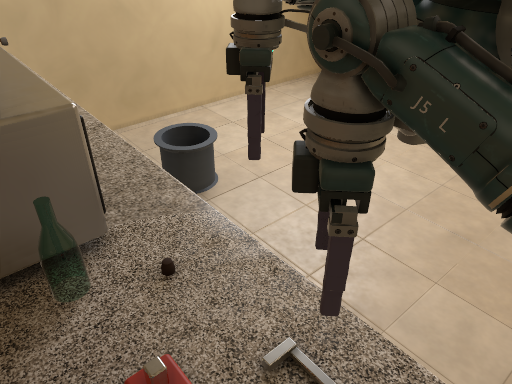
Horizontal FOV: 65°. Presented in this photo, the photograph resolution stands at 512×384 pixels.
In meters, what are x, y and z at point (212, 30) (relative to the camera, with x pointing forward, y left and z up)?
(3.774, 0.407, 1.510)

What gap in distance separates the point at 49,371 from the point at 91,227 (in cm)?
30.0

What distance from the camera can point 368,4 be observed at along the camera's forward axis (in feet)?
0.805

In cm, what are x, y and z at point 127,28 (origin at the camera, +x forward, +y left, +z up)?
(325.6, 103.6, 131.8)

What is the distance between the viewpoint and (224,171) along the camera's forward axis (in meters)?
2.961

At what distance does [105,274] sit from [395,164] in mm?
2645

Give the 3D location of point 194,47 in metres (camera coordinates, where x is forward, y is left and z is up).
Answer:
(3.726, 0.568, 1.334)

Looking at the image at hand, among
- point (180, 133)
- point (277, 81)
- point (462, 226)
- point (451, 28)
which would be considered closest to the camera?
point (451, 28)

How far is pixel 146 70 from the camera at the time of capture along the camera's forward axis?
3.513 meters

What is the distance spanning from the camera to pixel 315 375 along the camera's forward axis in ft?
2.076

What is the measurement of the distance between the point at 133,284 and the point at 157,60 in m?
3.108

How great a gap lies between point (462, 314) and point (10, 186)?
1.901 meters

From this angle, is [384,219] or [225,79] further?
[225,79]

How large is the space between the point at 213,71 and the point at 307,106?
151.87 inches

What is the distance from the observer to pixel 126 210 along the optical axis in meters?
1.015

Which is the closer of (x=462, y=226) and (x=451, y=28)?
(x=451, y=28)

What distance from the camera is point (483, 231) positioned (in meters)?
2.388

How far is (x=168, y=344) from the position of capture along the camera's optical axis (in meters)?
0.690

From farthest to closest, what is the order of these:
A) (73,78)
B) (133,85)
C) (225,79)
1. (225,79)
2. (133,85)
3. (73,78)

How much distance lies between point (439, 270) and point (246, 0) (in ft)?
6.557

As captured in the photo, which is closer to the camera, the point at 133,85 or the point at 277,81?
the point at 133,85

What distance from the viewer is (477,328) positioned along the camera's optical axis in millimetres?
1808

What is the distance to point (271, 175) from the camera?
291.6cm
